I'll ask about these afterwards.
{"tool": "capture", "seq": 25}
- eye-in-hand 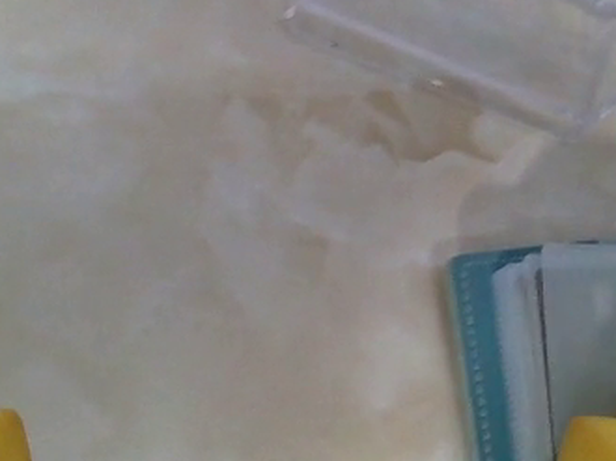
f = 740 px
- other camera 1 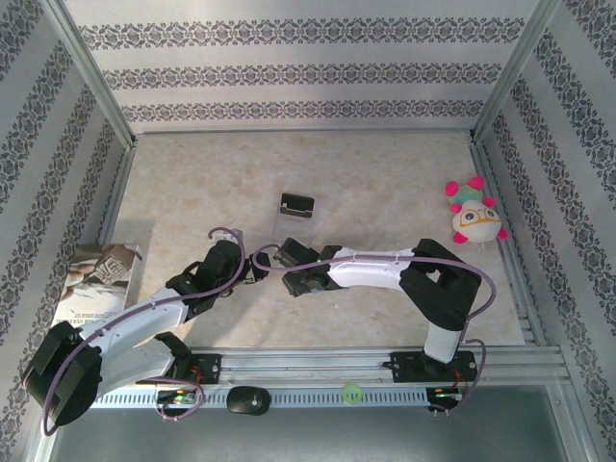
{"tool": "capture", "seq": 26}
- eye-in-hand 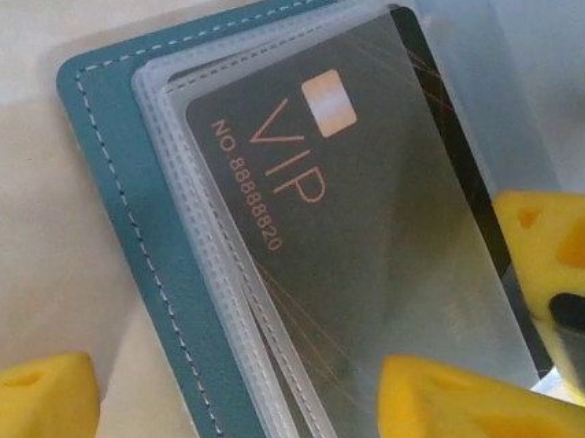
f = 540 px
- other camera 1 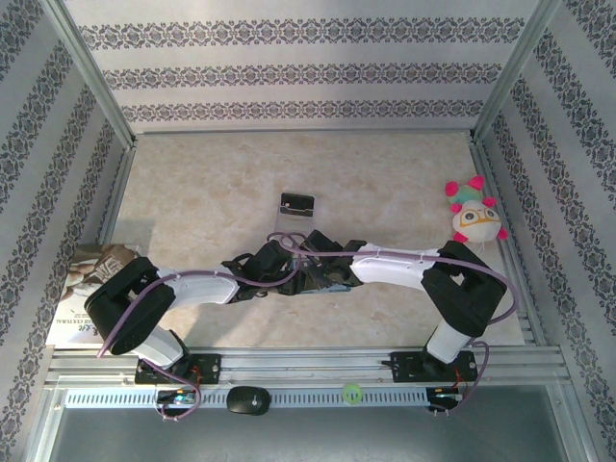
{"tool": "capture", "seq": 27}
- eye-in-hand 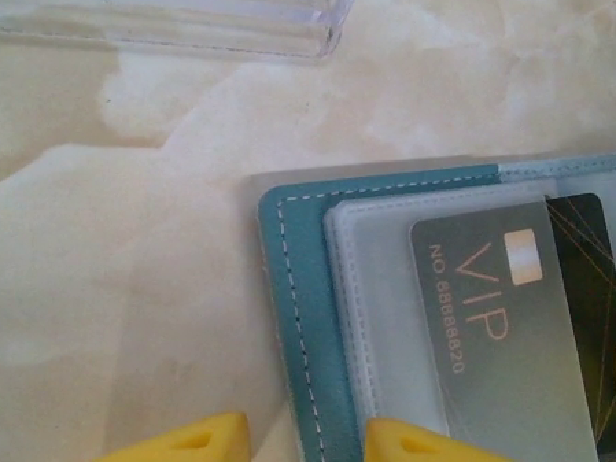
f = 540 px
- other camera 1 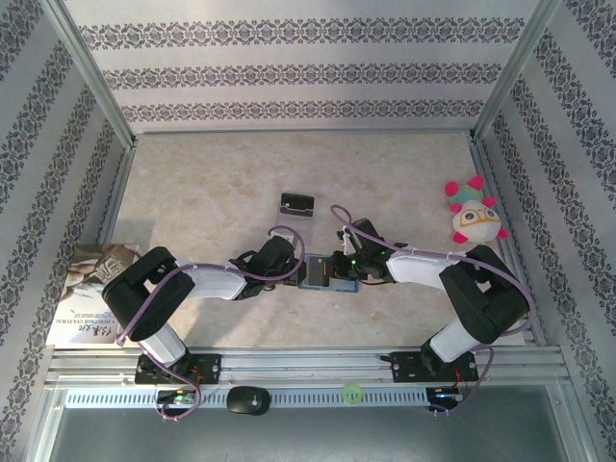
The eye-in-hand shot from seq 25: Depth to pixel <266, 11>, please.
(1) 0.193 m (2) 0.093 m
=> 1
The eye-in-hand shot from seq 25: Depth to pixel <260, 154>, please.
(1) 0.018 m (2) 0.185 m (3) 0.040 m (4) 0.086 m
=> 2
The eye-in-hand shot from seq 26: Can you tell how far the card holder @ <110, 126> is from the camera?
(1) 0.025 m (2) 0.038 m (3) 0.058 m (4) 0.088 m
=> 4
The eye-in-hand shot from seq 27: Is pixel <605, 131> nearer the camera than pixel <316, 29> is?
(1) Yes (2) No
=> 2
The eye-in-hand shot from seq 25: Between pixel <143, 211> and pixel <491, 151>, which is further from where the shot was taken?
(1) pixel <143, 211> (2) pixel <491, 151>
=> 2
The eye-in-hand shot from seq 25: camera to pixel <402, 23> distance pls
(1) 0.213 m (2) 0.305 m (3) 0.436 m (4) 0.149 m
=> 1
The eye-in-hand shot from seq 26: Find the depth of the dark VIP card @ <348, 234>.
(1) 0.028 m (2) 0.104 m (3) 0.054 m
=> 2
